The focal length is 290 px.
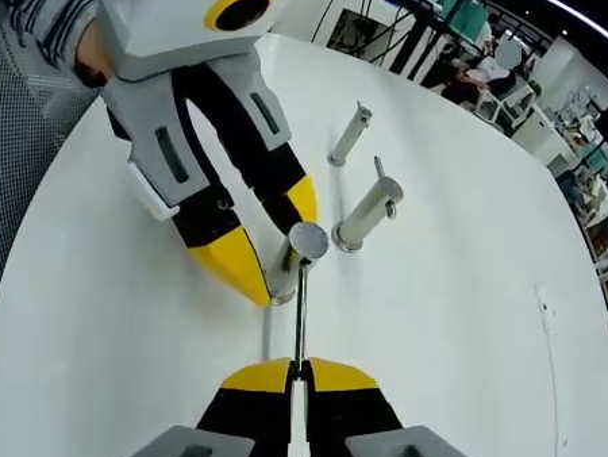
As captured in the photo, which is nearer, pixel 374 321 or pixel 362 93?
pixel 374 321

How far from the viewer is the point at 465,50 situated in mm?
1759

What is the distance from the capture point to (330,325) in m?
0.18

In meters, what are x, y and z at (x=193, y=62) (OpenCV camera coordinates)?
(-0.050, -0.078, 0.110)

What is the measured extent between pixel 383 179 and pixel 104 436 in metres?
0.23

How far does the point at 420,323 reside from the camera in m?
0.21

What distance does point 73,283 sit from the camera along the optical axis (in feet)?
0.44

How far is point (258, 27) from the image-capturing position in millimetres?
106

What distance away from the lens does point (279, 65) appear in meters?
0.36

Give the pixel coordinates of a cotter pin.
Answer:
(299, 308)

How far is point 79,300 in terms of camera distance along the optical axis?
13.1 cm

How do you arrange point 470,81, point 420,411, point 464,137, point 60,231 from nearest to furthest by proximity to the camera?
point 60,231
point 420,411
point 464,137
point 470,81

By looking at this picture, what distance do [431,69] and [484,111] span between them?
2.049ft

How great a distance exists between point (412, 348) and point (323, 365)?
121 millimetres

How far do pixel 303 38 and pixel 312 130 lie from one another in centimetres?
182.8

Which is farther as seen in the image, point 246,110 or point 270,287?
point 270,287

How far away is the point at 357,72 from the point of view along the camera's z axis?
43.4 centimetres

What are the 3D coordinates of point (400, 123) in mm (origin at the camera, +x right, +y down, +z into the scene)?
(141, -150, 377)
